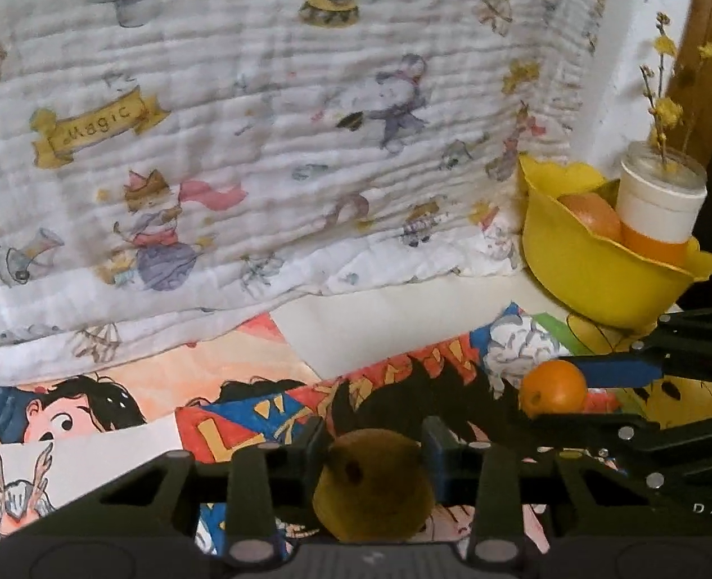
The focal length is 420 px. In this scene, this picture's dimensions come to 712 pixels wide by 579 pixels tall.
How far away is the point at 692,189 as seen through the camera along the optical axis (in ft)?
0.826

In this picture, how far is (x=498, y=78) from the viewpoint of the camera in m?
0.279

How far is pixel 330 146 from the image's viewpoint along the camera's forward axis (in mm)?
252

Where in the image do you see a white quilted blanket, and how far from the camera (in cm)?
(235, 124), 21.0 cm

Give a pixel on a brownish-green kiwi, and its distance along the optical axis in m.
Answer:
(374, 486), 0.110 m

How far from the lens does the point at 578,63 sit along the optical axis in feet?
1.075

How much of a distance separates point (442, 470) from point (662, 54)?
1.453 ft

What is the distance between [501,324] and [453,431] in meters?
0.110

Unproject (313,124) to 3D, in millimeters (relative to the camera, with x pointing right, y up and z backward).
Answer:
(-26, 99, -235)

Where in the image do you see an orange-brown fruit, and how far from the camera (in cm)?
[589,216], 29.8 cm

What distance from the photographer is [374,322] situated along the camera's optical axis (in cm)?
30.7

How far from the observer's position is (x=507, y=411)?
25.2cm

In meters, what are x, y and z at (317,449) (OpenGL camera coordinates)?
(-0.012, -0.050, -0.123)

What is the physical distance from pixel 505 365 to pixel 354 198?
161mm

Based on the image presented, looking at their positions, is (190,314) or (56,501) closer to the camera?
(56,501)

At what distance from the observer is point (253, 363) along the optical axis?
25.7cm

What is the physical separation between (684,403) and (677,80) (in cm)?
34.6

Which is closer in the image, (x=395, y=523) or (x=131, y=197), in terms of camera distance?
(x=395, y=523)

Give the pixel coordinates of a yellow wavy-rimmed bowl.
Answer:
(584, 269)

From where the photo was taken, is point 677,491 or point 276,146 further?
point 276,146

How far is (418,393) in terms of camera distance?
255 millimetres
